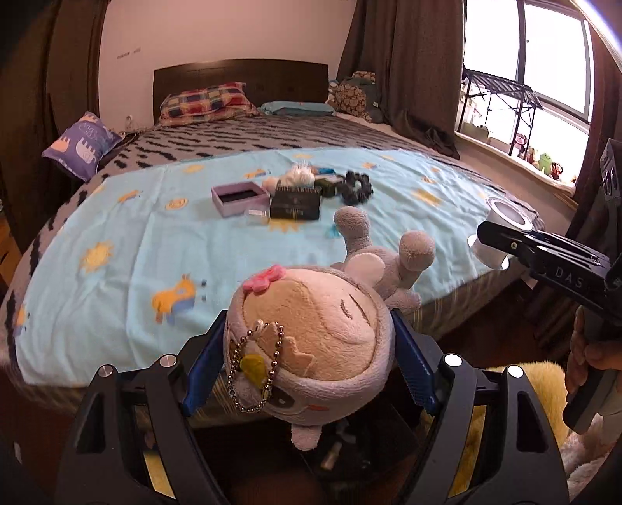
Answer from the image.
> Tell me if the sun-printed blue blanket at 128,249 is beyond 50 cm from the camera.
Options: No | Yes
No
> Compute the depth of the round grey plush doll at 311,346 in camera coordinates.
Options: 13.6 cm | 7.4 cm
7.4 cm
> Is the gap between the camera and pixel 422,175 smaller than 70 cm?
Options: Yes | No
Yes
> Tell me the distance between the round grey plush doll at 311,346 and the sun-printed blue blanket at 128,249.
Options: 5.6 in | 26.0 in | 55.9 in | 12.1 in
12.1 in
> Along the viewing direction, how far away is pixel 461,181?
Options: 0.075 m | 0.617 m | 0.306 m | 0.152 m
0.617 m
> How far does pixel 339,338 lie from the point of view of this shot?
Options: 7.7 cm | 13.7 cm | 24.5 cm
7.7 cm
